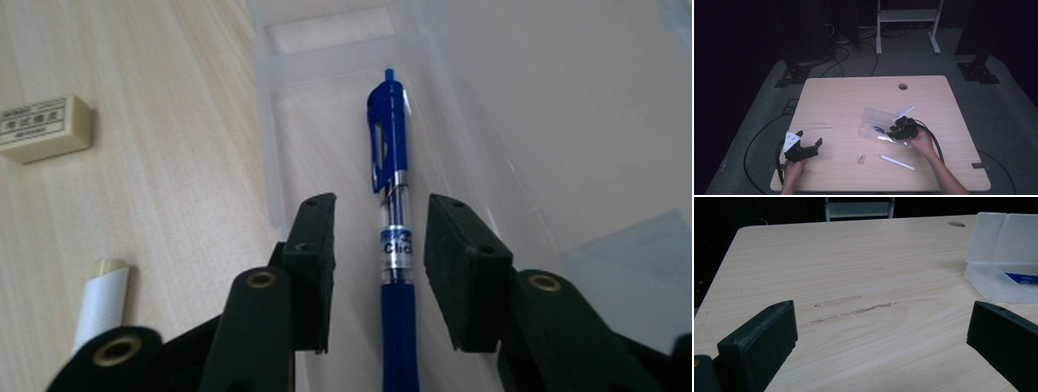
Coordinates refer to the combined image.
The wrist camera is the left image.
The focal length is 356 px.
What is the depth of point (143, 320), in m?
0.13
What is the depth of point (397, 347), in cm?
11.5
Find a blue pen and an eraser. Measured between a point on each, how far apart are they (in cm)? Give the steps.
Blue pen: pixel (392, 139), depth ≈ 14.3 cm
Eraser: pixel (43, 127), depth ≈ 15.1 cm
Gap in the image plane ≈ 14.9 cm
Depth gap = 15.1 − 14.3 = 0.8 cm
Distance = √(gap in the image plane² + depth gap²) = √(14.9² + 0.8²) = 14.9 cm
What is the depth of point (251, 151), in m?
0.16
